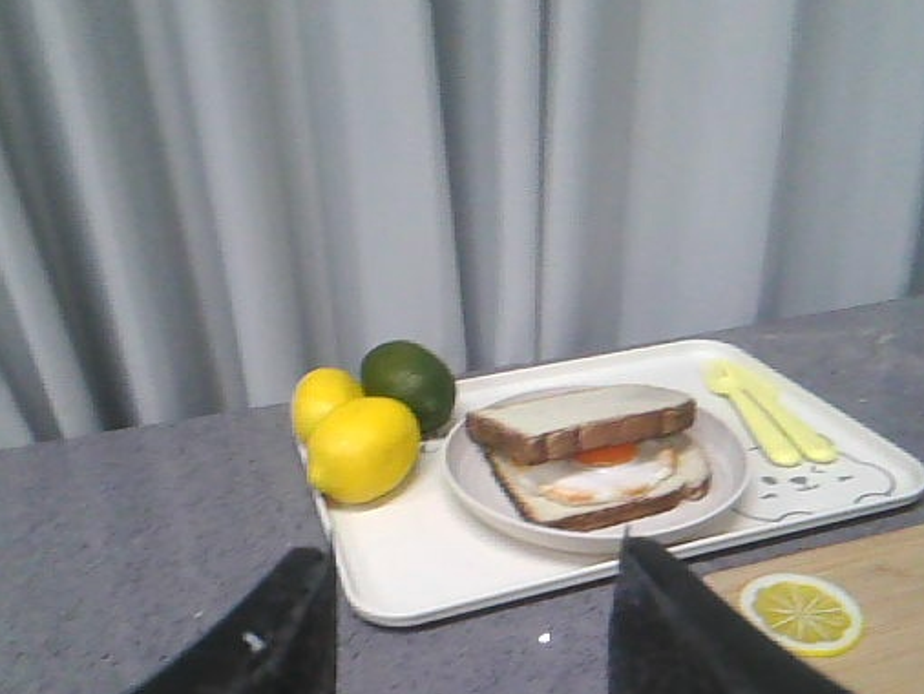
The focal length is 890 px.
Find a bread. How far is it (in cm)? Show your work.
Pixel: (552, 426)
Edge pixels: (476, 442), (693, 399)
Size in the image = √((693 − 476)² + (442 − 399)²) = 221 px
True size ≈ 14.6 cm
Distance from the camera = focal length × true size ÷ size in the image = 890 × 14.6 ÷ 221 = 58.8 cm
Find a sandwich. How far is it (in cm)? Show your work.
Pixel: (585, 459)
Edge pixels: (495, 477), (692, 438)
Size in the image = √((692 − 495)² + (477 − 438)²) = 201 px
True size ≈ 13.7 cm
Distance from the camera = focal length × true size ÷ size in the image = 890 × 13.7 ÷ 201 = 60.7 cm
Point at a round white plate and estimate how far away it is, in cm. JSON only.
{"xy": [472, 481], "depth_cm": 61.2}
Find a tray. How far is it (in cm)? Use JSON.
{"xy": [419, 559], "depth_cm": 53.7}
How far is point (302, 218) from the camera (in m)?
0.71
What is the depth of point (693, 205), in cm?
81.7
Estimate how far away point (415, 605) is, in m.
0.50
